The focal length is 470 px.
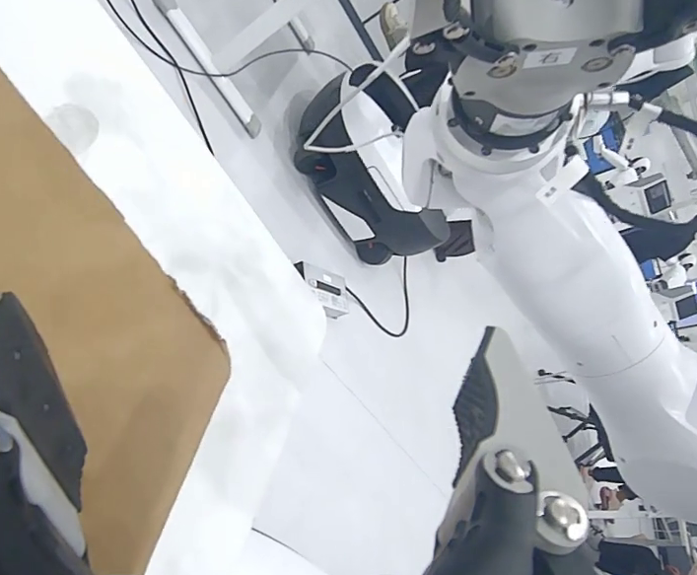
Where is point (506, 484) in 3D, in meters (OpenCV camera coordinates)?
(0.027, 0.034, 0.086)

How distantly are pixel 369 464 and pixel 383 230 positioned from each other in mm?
860

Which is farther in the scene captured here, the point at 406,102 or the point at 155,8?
the point at 406,102

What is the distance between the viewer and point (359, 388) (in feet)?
5.923

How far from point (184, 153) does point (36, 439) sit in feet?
1.280

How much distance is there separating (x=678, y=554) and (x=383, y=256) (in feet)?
11.644

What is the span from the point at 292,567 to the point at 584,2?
2.668 feet

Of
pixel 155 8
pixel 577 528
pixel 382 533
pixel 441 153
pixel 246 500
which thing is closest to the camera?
pixel 577 528

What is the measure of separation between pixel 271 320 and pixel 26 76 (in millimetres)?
296

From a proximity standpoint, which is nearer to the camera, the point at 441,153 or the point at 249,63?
the point at 441,153

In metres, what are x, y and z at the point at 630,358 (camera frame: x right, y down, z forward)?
(0.197, 0.051, 0.368)

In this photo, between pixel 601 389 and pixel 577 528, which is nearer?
pixel 577 528

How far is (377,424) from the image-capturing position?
1841 mm

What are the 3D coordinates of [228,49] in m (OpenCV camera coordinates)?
(-0.384, -0.773, 1.501)

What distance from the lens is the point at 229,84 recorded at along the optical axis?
5.016ft

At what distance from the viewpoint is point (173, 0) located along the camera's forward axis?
1.417 meters

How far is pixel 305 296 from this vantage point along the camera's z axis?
1.759 ft

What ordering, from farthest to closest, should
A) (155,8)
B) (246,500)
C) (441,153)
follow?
(155,8) → (246,500) → (441,153)

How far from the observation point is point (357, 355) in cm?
185.2

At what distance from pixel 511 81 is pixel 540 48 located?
2.3 cm

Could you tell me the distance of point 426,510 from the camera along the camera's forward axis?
1992 mm

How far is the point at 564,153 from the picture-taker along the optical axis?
0.958 ft

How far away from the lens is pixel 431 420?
2.216 m
